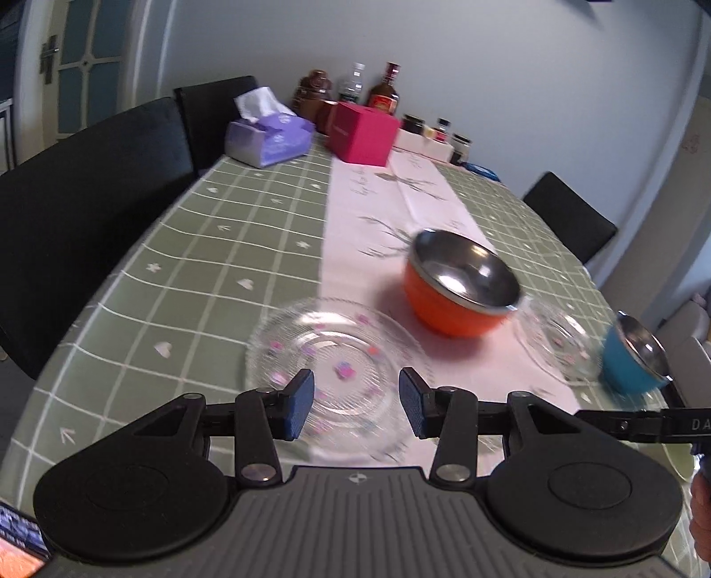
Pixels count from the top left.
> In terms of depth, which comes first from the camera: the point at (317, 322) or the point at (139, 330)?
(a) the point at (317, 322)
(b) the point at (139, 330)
(b) the point at (139, 330)
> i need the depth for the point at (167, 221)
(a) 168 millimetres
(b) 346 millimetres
(b) 346 millimetres
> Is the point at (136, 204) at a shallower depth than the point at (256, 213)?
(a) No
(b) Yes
(b) Yes
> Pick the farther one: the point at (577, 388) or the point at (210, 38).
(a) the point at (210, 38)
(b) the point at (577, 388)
(a) the point at (210, 38)
